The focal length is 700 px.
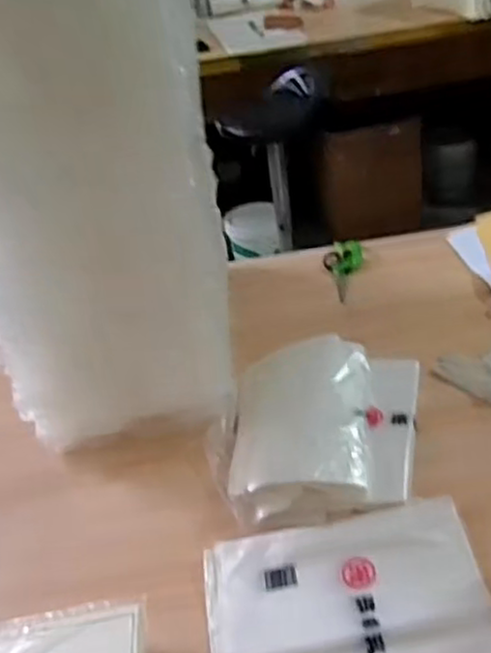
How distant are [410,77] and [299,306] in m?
1.673

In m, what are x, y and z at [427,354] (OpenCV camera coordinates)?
(0.283, 0.043, 1.069)

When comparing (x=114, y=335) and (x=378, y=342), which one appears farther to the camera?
(x=378, y=342)

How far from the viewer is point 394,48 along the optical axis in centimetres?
248.1

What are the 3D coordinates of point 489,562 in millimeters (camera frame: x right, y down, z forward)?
(264, 255, 710)

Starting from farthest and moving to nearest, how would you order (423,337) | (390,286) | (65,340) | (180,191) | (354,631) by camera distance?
(390,286), (423,337), (65,340), (180,191), (354,631)

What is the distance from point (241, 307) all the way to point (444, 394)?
401mm

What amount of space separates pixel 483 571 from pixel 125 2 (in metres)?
0.657

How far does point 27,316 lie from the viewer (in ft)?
2.961

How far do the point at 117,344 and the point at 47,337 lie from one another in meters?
0.085

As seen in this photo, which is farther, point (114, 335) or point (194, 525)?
point (114, 335)

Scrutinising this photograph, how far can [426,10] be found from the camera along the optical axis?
2577 millimetres

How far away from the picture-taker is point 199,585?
0.768 metres

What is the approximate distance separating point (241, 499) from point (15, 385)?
343mm

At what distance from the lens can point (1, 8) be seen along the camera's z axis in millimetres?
702

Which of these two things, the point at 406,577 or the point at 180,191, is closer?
the point at 406,577

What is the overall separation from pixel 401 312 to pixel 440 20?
1744 millimetres

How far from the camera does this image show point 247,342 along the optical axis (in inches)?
44.76

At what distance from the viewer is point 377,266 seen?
1270 millimetres

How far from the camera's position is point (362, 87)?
256.2 cm

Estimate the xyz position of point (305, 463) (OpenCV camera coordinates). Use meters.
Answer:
(0.074, 0.168, 0.839)

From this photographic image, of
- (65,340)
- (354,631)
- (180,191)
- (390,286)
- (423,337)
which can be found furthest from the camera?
(390,286)

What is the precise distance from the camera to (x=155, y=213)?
0.830 m
